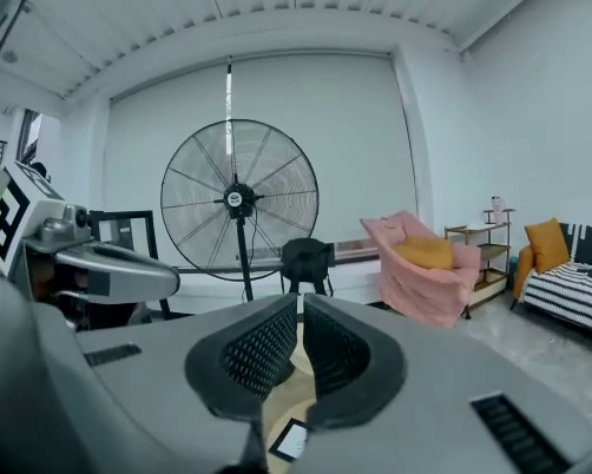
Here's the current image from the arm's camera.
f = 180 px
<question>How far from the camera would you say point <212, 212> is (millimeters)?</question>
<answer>841</answer>
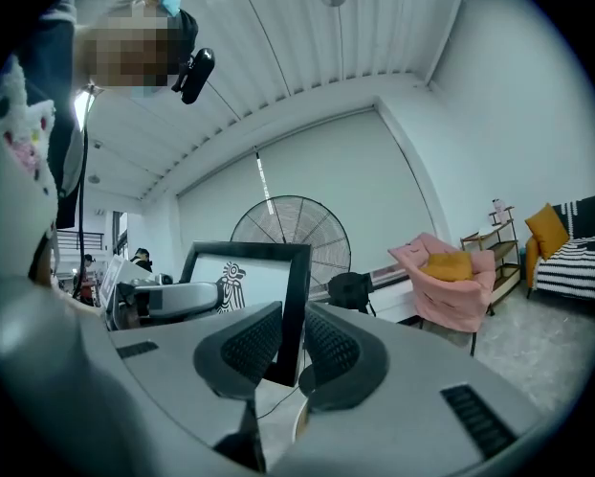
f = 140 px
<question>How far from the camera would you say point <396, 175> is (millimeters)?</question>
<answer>1399</answer>
